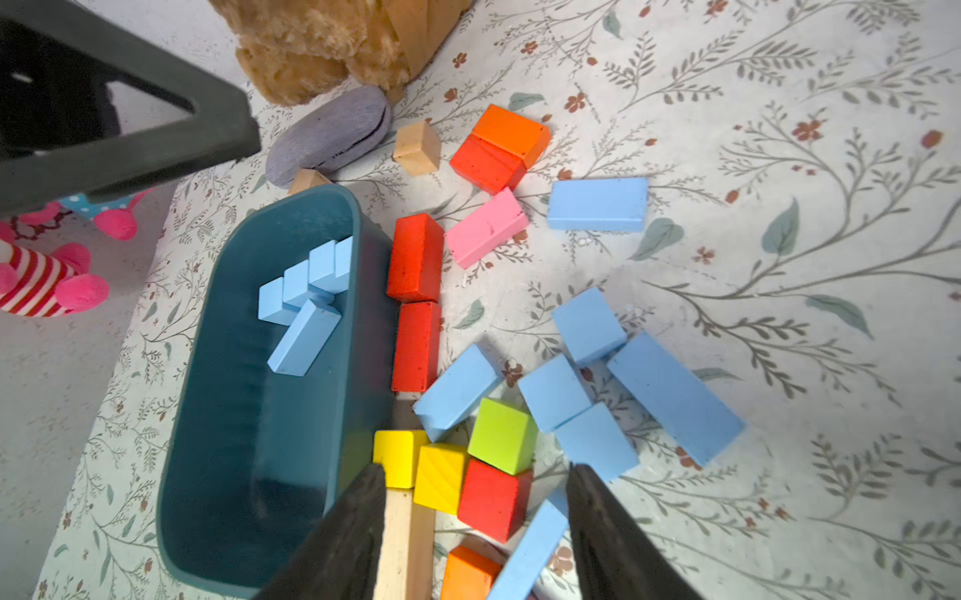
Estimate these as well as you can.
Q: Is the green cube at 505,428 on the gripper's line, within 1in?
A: No.
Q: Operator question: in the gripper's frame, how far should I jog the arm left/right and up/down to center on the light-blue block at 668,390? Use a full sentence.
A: To line the gripper up with the light-blue block at 668,390 in its own frame, it should move 3.8in to the right and 1.2in down.
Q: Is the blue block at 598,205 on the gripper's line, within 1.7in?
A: No.
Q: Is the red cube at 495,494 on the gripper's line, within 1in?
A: No.
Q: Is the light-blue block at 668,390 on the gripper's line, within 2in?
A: No.
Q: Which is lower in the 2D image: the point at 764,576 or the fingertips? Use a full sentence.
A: In the 2D image, the point at 764,576 appears lower than the fingertips.
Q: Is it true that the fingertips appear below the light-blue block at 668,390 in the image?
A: Yes.
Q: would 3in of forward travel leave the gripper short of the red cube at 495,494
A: No.
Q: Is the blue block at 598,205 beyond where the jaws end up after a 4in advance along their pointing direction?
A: Yes.
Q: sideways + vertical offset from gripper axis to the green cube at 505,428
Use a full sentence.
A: Aligning the claw with the green cube at 505,428 in the end effector's frame takes 0.6in to the right and 2.3in down.
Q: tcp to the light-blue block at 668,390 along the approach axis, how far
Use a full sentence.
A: Along where the gripper points, the separation between its tips and the light-blue block at 668,390 is 2.8in.
